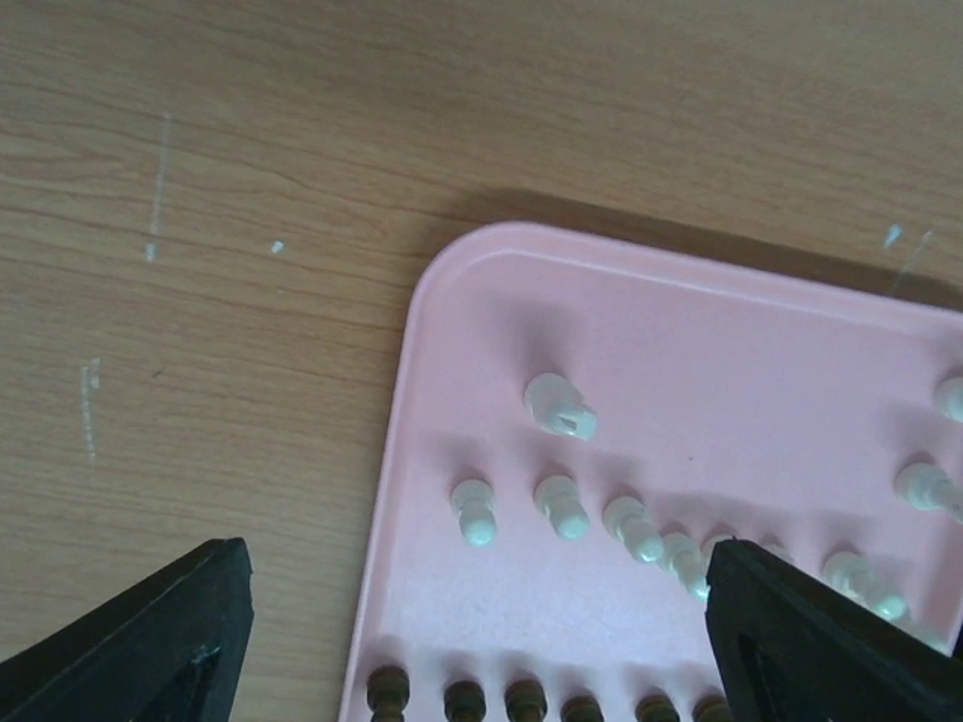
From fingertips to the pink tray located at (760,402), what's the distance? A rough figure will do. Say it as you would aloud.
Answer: Six inches
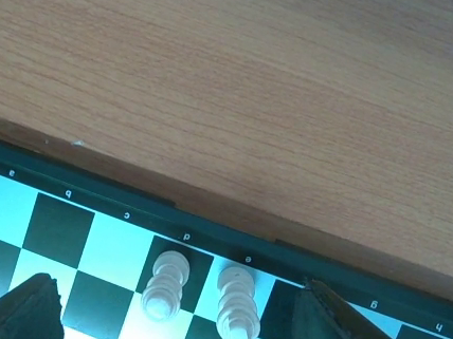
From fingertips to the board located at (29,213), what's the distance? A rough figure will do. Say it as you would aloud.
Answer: Five inches
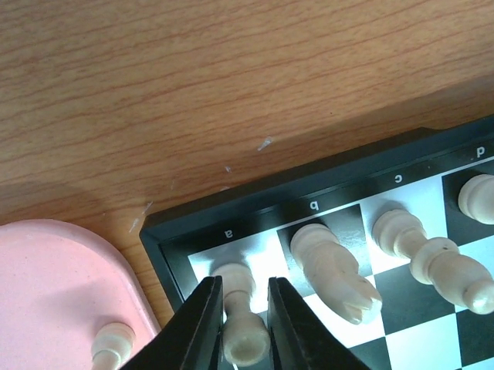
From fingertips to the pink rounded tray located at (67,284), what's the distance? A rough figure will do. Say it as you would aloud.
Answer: Three inches
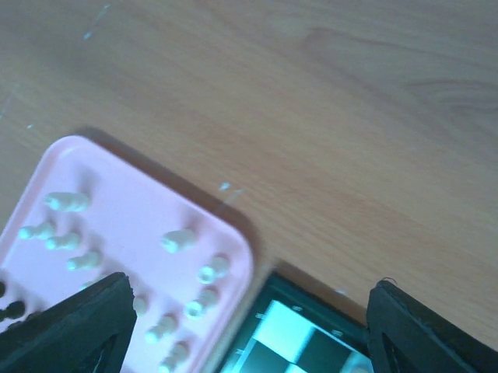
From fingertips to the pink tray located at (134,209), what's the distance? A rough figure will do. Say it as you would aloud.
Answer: Eight inches
